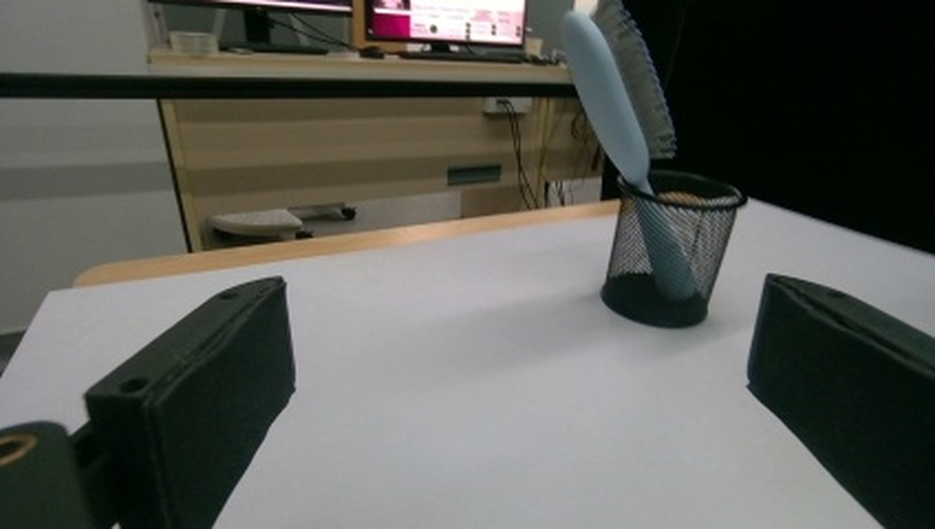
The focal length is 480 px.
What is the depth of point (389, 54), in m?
1.723
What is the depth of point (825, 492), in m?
0.225
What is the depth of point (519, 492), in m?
0.217
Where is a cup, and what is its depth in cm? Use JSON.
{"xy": [673, 221], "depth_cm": 32.0}
